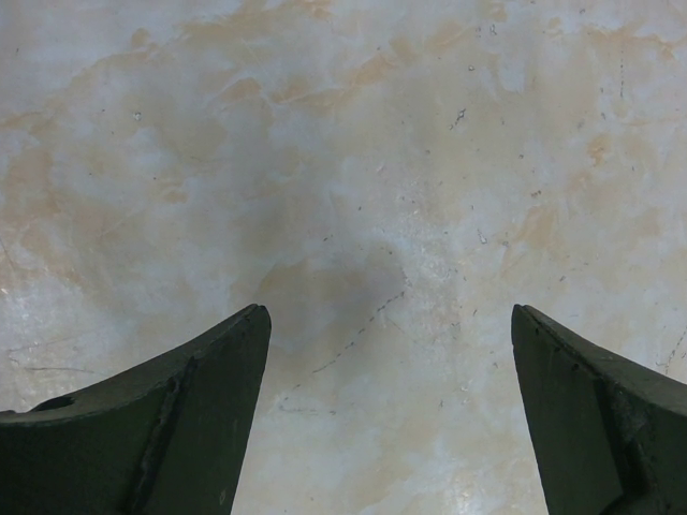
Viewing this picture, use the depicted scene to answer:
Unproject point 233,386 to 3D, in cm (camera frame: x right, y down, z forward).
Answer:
(-2.7, 3.2, 11.9)

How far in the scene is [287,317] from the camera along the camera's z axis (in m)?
0.185

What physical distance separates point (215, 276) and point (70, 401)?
9.9cm

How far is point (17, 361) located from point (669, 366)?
0.290 m

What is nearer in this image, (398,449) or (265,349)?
(265,349)

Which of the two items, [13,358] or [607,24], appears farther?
[607,24]

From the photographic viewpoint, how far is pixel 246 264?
0.179 metres

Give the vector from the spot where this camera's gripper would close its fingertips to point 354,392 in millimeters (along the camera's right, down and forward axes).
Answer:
(-10, 37, 45)

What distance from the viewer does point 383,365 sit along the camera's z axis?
19.5 centimetres

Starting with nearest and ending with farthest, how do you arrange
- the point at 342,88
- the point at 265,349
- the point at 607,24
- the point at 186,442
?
the point at 186,442 < the point at 265,349 < the point at 342,88 < the point at 607,24

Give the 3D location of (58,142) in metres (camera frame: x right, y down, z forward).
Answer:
(-0.094, -0.038, 0.162)

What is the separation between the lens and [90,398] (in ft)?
0.262

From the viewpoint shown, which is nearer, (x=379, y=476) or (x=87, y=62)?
(x=87, y=62)

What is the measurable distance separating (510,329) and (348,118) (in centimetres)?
11.7

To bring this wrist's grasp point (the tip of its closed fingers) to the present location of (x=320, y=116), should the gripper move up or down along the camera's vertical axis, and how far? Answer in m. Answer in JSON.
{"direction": "up", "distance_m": 0.073}

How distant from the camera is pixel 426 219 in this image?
192mm

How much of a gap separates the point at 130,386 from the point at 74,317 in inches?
3.93

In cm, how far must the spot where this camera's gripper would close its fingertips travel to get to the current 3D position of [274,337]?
5.6

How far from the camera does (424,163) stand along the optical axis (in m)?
0.189

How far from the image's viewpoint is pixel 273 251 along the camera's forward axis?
0.181 meters

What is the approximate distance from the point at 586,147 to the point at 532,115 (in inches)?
1.27

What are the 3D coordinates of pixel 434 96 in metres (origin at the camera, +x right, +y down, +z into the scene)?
(0.037, -0.066, 0.187)

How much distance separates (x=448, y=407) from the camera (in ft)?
0.668

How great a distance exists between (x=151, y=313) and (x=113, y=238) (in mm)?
30

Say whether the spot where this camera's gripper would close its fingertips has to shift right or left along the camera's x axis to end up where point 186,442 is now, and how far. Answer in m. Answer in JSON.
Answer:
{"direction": "left", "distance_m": 0.045}

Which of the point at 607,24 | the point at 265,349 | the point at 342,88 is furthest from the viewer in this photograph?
the point at 607,24

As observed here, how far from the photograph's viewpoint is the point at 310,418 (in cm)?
19.1
